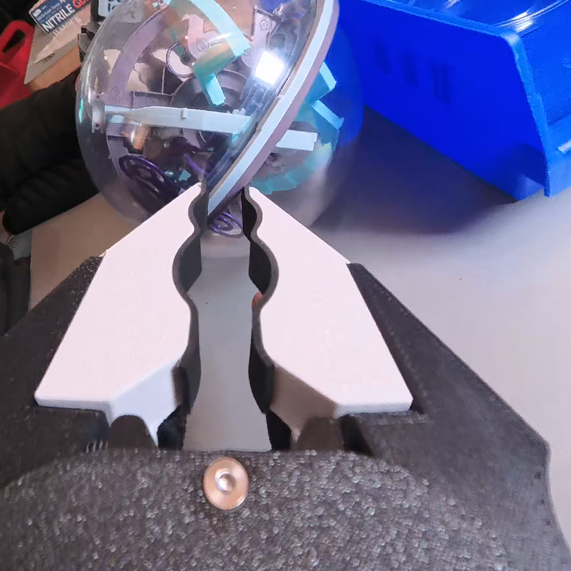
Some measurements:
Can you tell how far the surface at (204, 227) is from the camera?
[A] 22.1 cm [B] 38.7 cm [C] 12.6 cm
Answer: C
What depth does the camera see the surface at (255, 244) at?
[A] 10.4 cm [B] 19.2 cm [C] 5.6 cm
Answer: A
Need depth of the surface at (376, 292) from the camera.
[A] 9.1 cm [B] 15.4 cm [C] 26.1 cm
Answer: A
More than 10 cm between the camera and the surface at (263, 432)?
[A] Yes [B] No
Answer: A
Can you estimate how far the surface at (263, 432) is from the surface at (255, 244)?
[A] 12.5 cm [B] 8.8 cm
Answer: A
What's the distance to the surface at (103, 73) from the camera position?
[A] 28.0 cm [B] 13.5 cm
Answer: B
